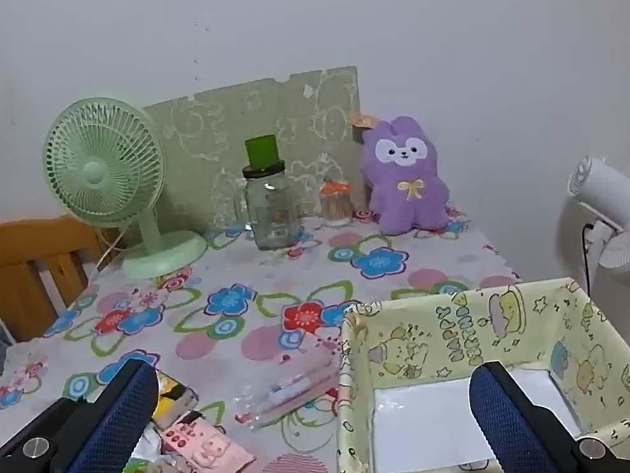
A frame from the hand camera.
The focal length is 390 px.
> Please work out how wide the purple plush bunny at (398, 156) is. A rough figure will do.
5 inches
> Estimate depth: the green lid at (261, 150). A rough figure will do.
24 inches
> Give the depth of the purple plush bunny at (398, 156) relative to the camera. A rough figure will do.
25 inches
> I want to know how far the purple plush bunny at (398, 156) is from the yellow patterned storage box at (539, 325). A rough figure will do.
17 inches
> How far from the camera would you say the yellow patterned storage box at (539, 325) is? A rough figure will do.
11 inches
